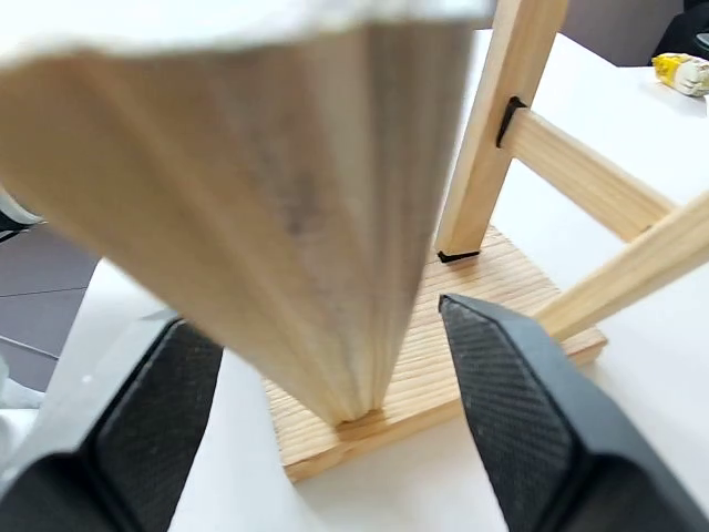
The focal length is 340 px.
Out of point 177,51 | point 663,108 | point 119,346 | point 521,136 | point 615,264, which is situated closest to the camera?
point 177,51

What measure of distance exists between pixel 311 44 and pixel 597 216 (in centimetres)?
18.9

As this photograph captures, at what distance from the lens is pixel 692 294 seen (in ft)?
0.941

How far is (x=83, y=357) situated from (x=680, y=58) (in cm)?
87.4

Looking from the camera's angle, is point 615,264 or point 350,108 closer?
point 350,108

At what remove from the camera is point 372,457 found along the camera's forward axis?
217 mm

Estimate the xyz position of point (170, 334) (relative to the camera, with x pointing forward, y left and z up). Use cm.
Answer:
(7.1, 3.7, -1.0)

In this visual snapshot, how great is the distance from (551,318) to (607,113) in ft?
1.522

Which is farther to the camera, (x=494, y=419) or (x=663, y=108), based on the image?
(x=663, y=108)

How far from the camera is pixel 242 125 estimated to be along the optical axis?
0.157ft

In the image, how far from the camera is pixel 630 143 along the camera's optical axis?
43.4 centimetres

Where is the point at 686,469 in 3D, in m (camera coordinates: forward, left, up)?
(0.205, -0.214, -0.115)

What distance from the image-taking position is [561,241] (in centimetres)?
33.3

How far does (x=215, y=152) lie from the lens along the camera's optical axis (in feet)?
0.160

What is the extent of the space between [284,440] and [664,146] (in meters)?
0.569

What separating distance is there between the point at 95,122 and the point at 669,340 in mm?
366

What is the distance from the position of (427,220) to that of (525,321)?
0.031 m

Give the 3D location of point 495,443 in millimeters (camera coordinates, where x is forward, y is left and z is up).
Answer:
(72, -33, -34)

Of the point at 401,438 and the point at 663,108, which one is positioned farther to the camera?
the point at 663,108

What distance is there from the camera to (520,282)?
0.266m

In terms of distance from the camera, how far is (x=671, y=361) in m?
0.251

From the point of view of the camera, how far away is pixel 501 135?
0.676 feet

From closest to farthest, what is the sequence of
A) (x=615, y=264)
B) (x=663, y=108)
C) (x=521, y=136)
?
(x=615, y=264) < (x=521, y=136) < (x=663, y=108)
